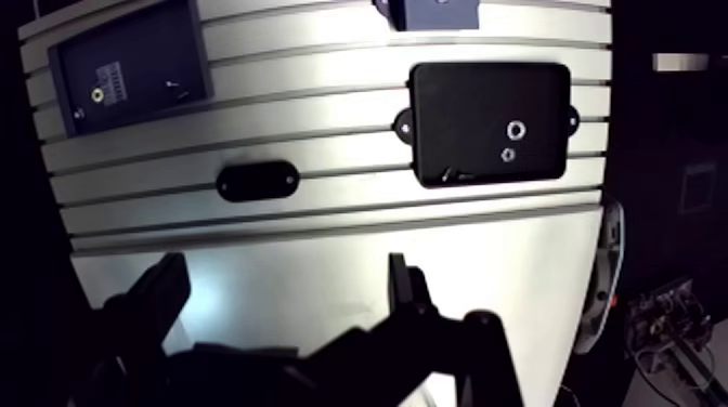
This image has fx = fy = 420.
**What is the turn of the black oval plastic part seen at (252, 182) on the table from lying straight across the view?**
4 deg.

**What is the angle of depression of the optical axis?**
69 deg.

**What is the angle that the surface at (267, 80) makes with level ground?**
0 deg.

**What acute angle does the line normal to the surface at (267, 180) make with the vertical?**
17 deg.

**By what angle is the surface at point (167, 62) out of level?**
2 deg.

